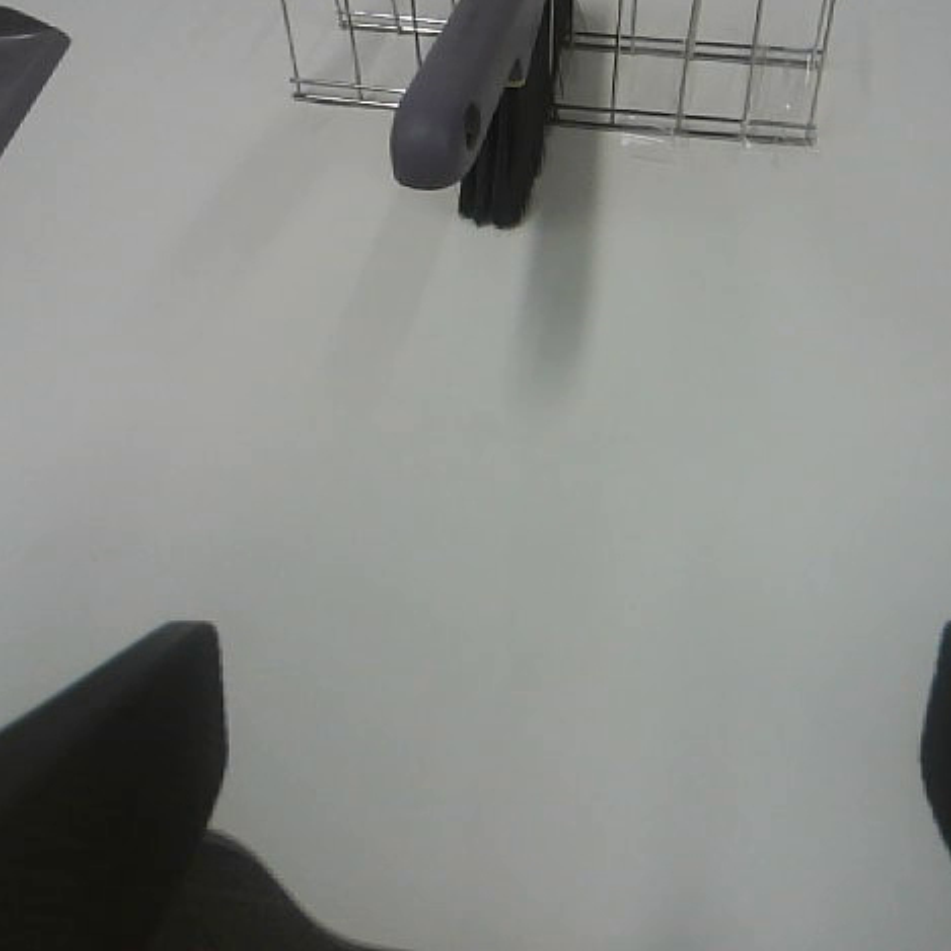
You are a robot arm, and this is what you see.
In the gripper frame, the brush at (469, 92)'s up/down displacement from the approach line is 5.4 cm up.
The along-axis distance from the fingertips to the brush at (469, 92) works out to 29.5 cm.
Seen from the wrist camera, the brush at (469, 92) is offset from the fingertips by 3.4 cm left.
